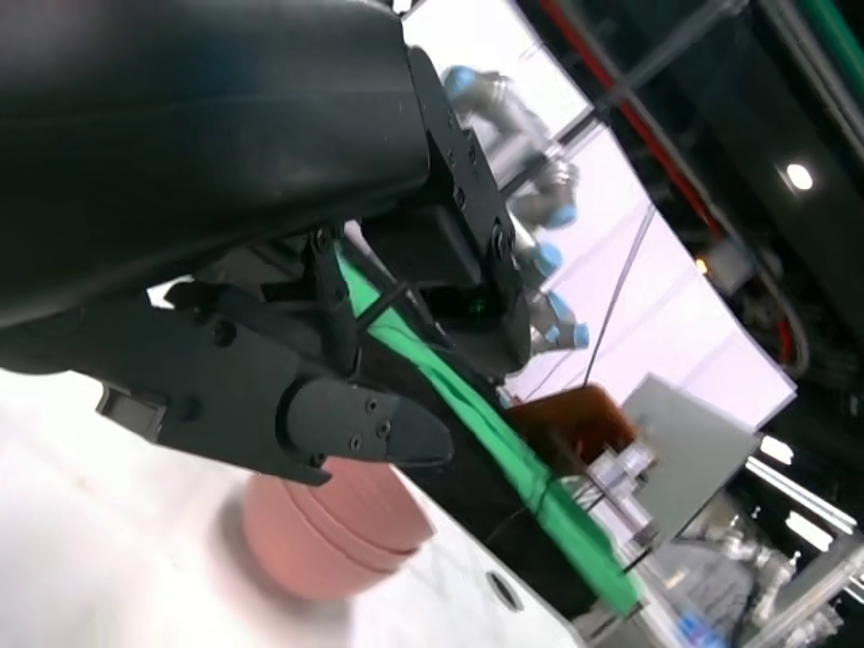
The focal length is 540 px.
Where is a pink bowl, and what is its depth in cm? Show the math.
Position in the image: (316, 573)
Edge pixels: (244, 504), (355, 594)
Size in the image = sqrt((355 - 244)^2 + (594 - 504)^2) = 143 px
Actual size ≈ 8.5 cm
Distance = focal length * actual size / size in the image = 540 * 8.5 / 143 = 32.1 cm
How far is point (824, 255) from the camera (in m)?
3.45
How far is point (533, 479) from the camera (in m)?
0.98
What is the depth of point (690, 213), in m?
3.85
